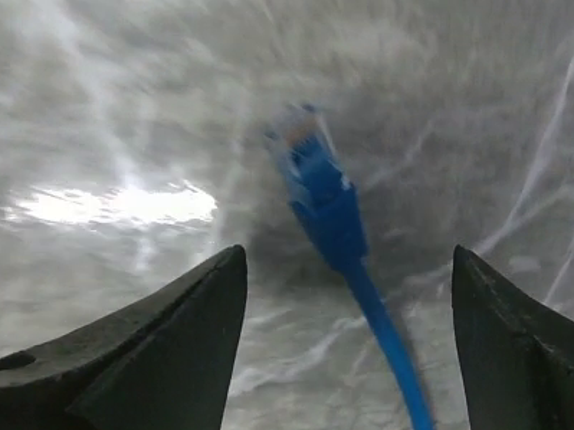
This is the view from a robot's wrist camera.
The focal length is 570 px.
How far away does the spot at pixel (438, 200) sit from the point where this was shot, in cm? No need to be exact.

15 cm

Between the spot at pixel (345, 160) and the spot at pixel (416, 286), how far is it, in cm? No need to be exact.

4 cm

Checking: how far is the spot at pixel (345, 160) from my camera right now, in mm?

149 mm

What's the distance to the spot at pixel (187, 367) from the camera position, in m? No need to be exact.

0.11 m

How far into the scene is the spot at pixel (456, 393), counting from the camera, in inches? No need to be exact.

7 in

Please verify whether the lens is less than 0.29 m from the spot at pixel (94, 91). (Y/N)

Y

